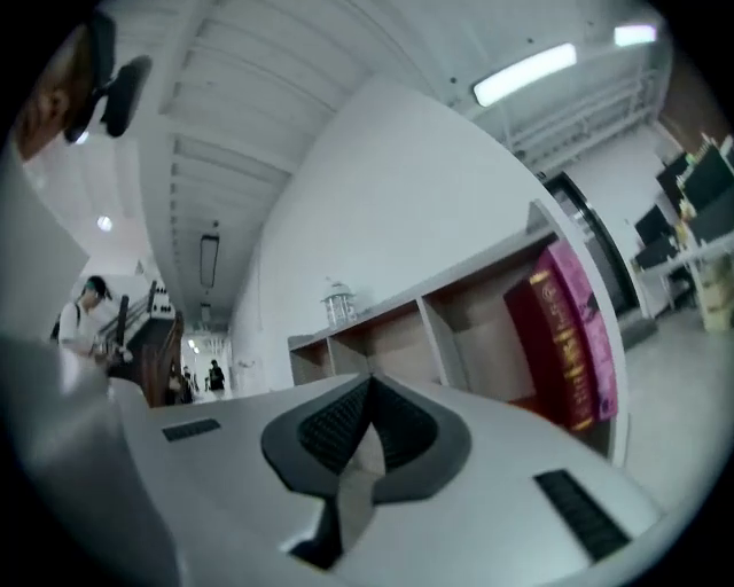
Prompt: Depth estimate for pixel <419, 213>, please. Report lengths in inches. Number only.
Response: 18.9

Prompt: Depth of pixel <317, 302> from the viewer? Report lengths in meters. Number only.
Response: 0.803

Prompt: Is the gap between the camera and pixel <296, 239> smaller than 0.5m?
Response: Nope

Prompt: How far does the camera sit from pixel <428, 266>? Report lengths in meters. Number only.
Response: 0.453

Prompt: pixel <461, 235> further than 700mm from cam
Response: Nope

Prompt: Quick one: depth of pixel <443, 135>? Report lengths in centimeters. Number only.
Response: 42.9

